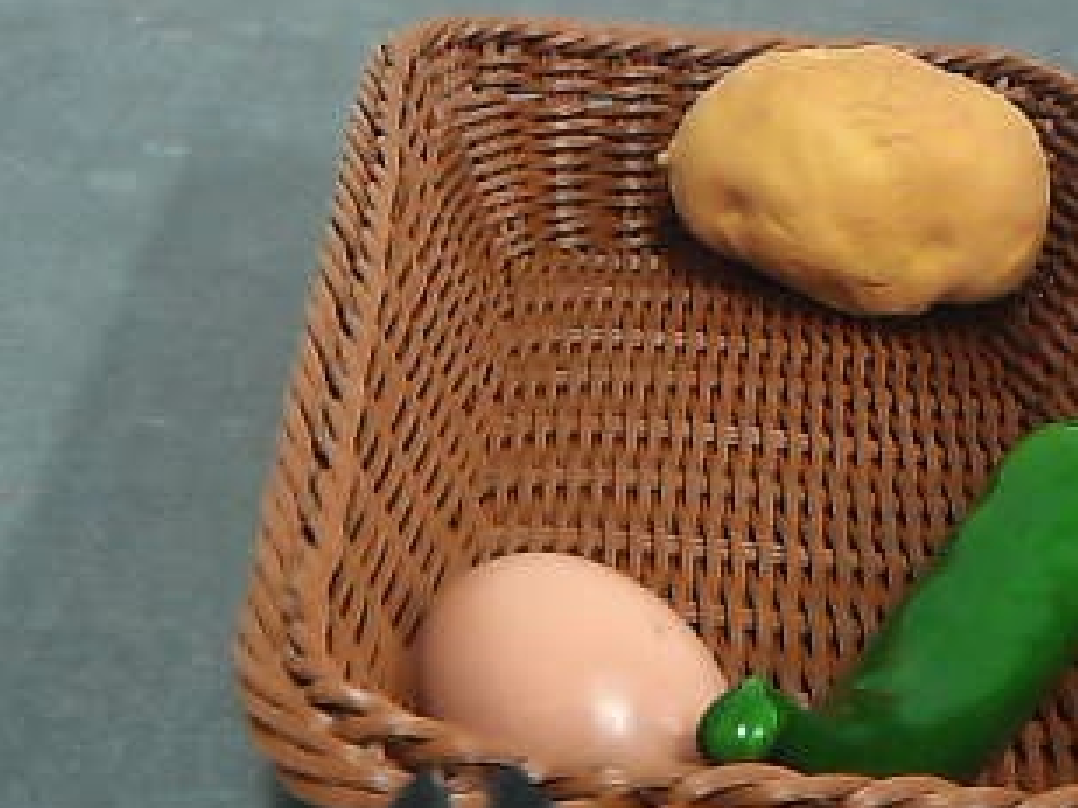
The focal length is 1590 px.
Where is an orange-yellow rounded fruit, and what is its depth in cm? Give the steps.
Location: (869, 176)
Opposite edges: (693, 105), (1039, 251)
Span in pixels = sqrt((1039 - 693)^2 + (251 - 105)^2) = 376 px
Actual span: about 9.1 cm
Depth = focal length * actual span / span in pixels = 1590 * 9.1 / 376 = 38.5 cm
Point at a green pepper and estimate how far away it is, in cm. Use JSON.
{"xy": [1023, 578], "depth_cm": 27.8}
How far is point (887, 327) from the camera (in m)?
0.409
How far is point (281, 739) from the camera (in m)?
0.208
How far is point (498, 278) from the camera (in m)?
0.418
